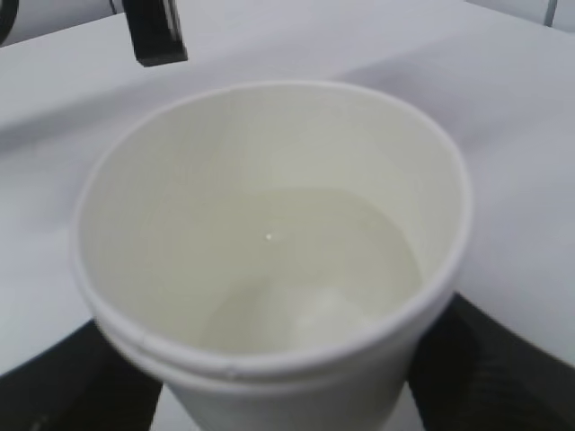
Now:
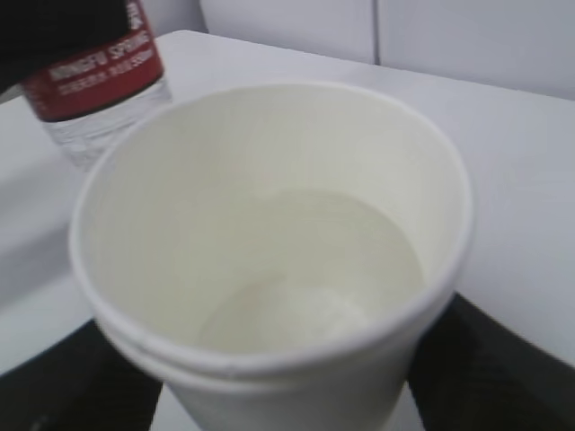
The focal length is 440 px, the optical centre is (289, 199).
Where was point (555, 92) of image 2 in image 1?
out of view
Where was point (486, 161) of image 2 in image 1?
out of view
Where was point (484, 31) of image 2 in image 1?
out of view
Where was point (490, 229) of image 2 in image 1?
out of view
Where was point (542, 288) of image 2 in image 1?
out of view
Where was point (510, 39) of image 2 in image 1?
out of view
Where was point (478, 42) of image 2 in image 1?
out of view
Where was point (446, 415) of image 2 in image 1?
on the gripper
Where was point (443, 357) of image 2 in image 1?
on the gripper
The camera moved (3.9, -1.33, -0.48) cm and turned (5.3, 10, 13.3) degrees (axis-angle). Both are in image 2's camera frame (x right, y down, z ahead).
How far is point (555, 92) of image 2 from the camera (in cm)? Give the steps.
Same point in image 1: out of view, so can't triangulate
Estimated depth ≈ 32.2 cm
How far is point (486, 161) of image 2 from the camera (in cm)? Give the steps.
Same point in image 1: out of view, so can't triangulate
Estimated depth ≈ 28.3 cm
